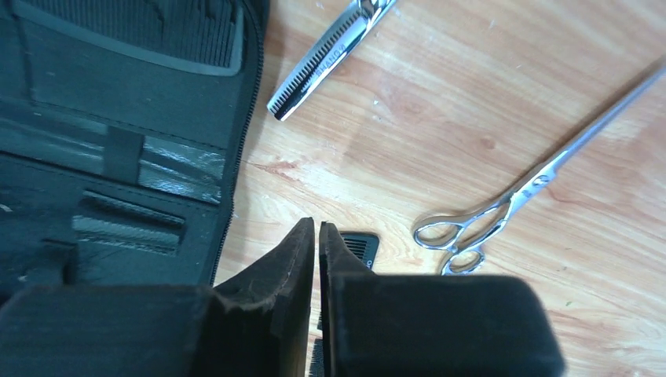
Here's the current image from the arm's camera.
Depth-wise, the plain scissors at pixel 503,210 or the thinning scissors at pixel 330,60: which comes first? Depth-wise, of the plain scissors at pixel 503,210 and the thinning scissors at pixel 330,60, the nearer is the thinning scissors.
Camera-wise, the spot at 642,249 or the spot at 618,168, which is closer? Measured from the camera, the closer of the spot at 642,249 and the spot at 618,168 is the spot at 618,168.
how much farther is the spot at 433,260 compared to the spot at 525,115
I need it in m. No need to be exact. Along the viewing axis, the spot at 433,260 lies beyond the spot at 525,115 by 0.06 meters.
Depth reading at the spot at 635,356 (m)? No need to be exact. The z-distance from the camera to the spot at 635,356 is 0.28 meters.
